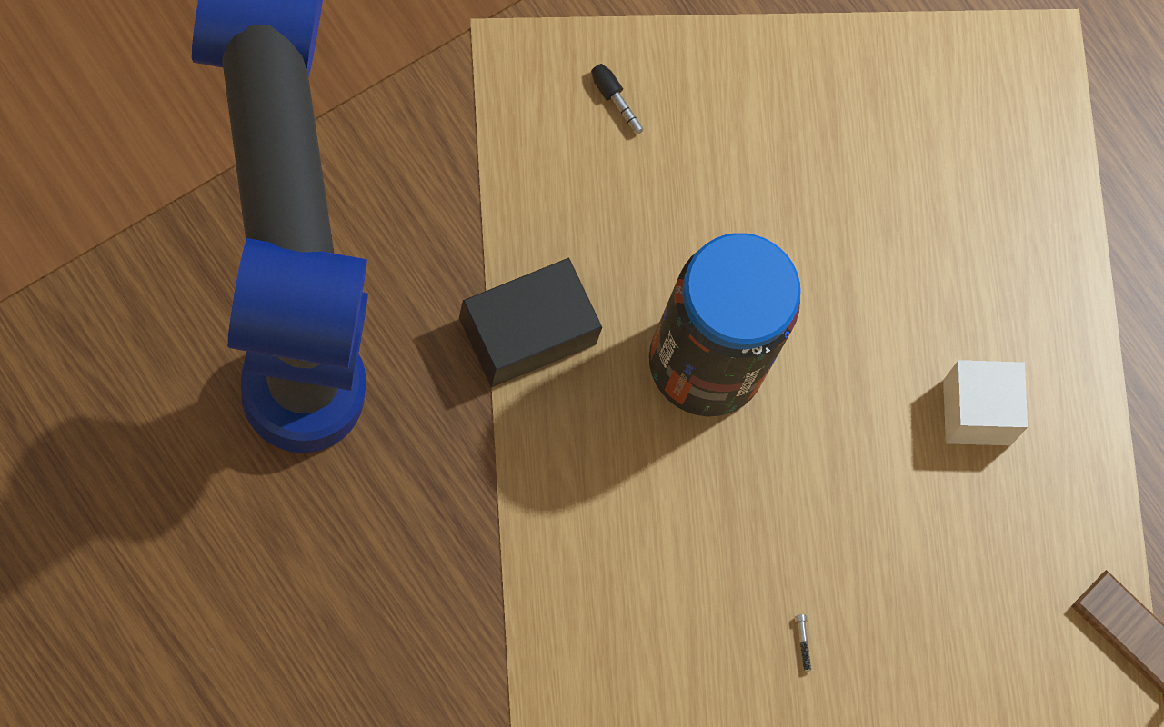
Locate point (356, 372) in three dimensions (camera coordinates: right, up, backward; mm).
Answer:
(-134, -5, -1764)

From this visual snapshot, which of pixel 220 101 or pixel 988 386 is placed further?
pixel 220 101

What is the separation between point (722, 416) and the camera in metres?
1.815

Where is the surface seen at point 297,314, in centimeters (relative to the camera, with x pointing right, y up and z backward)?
(-14.1, 2.4, -146.7)

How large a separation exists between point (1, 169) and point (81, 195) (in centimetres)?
7.9

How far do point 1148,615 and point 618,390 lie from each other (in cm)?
34.9

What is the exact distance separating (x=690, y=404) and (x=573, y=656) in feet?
0.552

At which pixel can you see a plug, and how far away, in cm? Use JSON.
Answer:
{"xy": [613, 93], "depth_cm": 186.1}

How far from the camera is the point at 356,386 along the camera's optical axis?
5.777ft

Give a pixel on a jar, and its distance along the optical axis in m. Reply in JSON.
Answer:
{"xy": [725, 323], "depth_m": 1.678}

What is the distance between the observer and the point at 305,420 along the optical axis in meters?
1.752

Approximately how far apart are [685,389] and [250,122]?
14.54 inches

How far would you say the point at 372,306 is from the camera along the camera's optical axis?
5.950 feet

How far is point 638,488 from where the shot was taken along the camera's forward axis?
1.796 metres

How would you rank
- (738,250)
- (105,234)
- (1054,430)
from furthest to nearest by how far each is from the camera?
(105,234)
(1054,430)
(738,250)

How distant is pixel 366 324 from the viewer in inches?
71.25

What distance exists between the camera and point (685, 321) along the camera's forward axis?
1695 mm

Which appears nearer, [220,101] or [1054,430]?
[1054,430]

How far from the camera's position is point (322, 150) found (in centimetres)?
184.0
